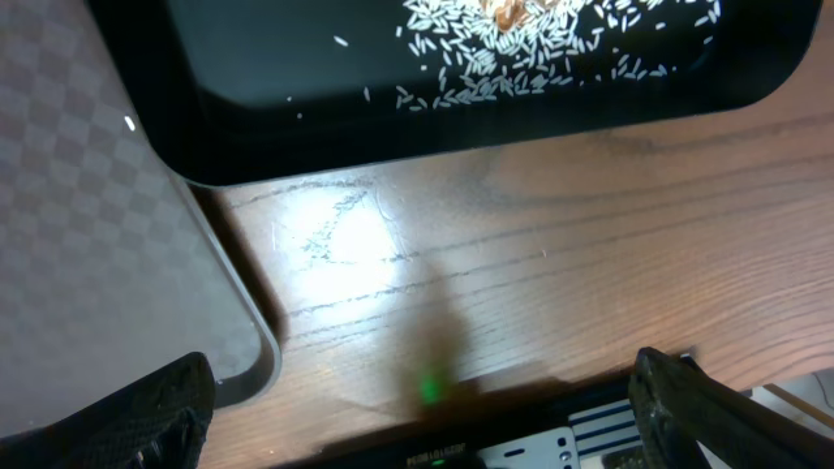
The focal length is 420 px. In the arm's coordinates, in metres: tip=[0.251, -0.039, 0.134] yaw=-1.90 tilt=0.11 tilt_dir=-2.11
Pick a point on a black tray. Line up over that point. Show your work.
Black tray: at (215, 57)
Spot straight below the gripper: (385, 177)
Gap right in the picture ≈ -0.075 m
Gap up in the picture ≈ 0.060 m
Picture right, in the arm's axes = (cos(yaw), sin(yaw)) = (cos(-1.90), sin(-1.90)) = (-0.323, -0.946)
Picture up, in the arm's axes = (-sin(yaw), cos(yaw)) = (0.946, -0.323)
Move = gap right * picture right + gap up * picture up = -0.075 * (-0.323, -0.946) + 0.060 * (0.946, -0.323) = (0.081, 0.052) m
Goal = tip + move = (0.251, -0.039) + (0.081, 0.052) = (0.332, 0.013) m
Distance to move = sqrt(0.081^2 + 0.052^2) = 0.096 m
Lined up to begin with (within 0.02 m)? 0.096 >= 0.02, so no
